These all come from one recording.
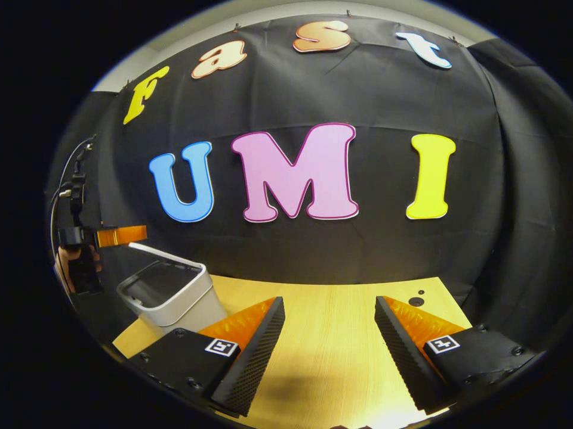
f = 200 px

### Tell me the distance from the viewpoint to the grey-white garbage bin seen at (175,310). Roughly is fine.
approximately 27 cm

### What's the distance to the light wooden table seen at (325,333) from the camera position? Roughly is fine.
approximately 46 cm

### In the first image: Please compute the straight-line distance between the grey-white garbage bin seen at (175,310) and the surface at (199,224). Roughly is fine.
approximately 48 cm

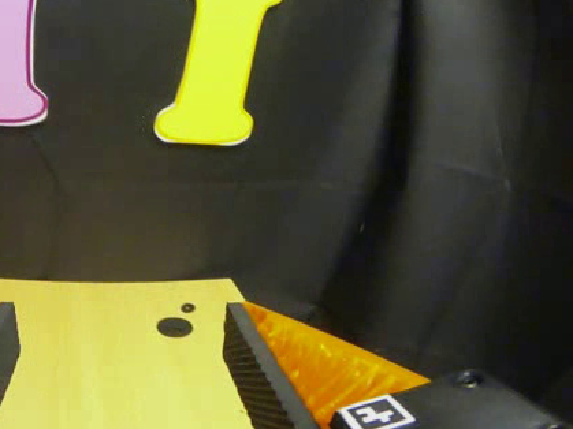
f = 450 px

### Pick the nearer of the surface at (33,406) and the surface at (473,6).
the surface at (33,406)

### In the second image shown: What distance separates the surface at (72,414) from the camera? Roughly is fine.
approximately 46 cm

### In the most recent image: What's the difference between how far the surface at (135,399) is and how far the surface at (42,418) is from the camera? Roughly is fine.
approximately 9 cm

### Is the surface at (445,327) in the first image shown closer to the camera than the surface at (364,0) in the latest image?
yes

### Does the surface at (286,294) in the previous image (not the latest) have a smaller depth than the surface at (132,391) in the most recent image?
no

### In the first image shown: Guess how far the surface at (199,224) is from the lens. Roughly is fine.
approximately 70 cm

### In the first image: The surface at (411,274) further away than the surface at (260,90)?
yes

